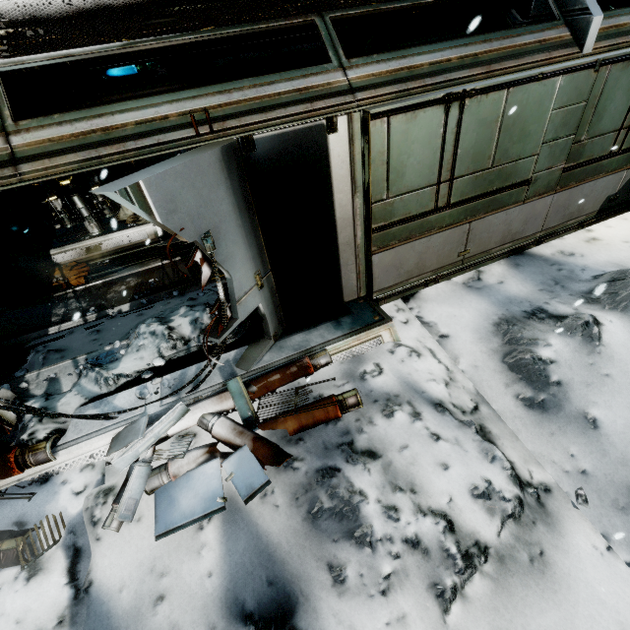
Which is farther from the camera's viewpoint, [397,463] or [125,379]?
[125,379]

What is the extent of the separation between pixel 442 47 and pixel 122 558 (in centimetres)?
704

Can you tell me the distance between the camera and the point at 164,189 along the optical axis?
8.82 ft

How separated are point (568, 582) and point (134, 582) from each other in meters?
4.12

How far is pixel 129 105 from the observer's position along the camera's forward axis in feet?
10.7

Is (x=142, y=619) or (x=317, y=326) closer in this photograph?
(x=142, y=619)

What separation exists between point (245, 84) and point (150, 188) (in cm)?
192

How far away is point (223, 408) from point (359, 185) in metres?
3.43

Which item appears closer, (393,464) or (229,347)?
(393,464)

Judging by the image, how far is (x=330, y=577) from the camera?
276 centimetres

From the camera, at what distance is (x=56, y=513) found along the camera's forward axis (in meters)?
3.53

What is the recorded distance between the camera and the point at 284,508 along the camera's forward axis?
329 cm

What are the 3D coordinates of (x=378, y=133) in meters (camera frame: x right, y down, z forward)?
(0.75, -2.16, 3.74)

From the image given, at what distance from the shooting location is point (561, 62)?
171 inches

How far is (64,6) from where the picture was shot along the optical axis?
4.10 meters

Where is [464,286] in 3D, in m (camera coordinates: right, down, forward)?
(2.64, -0.50, 5.57)

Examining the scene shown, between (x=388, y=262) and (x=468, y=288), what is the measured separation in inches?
65.8

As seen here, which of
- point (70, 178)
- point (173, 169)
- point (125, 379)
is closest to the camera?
point (173, 169)

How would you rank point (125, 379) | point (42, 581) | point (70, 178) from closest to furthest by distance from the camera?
point (42, 581), point (125, 379), point (70, 178)

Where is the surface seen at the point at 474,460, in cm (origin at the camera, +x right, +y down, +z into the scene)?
(160, 145, 314)

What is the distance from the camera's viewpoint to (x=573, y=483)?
11.6 ft

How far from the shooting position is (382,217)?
4430 mm

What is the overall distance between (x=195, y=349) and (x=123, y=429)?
141cm
